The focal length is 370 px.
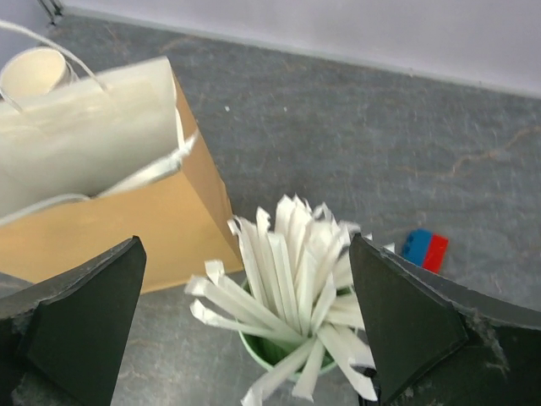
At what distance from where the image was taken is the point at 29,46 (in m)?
0.77

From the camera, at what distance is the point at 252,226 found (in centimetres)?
28.5

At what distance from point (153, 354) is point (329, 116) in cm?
43.5

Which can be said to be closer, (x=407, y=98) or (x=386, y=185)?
(x=386, y=185)

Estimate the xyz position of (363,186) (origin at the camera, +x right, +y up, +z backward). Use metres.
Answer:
(0.132, 0.024, -0.534)

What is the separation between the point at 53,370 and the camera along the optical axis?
0.08 meters

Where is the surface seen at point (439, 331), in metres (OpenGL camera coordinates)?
(0.037, -0.028, -0.082)

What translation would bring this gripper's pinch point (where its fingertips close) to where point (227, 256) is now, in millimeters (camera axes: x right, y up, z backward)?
(-41, -47, -283)

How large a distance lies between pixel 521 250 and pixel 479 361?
49.7cm

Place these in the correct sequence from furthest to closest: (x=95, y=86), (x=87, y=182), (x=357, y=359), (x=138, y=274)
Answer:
1. (x=87, y=182)
2. (x=95, y=86)
3. (x=357, y=359)
4. (x=138, y=274)

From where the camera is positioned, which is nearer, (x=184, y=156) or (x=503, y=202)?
(x=184, y=156)

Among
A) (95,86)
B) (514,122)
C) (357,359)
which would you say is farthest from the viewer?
(514,122)

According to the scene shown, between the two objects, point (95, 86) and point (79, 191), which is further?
point (79, 191)

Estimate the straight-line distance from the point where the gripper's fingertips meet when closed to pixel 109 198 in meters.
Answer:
0.15

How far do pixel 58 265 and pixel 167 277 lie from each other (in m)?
0.14

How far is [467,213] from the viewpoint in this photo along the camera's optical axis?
50.4 centimetres

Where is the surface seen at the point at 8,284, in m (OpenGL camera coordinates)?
(-0.388, -0.121, -0.515)

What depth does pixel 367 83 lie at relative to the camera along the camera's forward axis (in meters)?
0.62

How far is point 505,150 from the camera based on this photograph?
1.775 feet

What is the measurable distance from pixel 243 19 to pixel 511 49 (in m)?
0.43

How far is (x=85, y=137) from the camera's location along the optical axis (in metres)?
0.35

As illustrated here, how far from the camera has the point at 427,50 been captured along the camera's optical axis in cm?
59.8

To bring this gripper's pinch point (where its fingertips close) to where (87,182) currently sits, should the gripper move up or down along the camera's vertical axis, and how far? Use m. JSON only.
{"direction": "up", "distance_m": 0.041}

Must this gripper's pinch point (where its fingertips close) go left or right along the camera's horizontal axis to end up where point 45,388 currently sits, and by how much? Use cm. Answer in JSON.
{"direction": "left", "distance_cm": 3.9}

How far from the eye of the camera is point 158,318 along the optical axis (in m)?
0.48

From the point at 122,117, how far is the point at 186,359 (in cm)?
30.2

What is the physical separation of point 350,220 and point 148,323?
0.31m
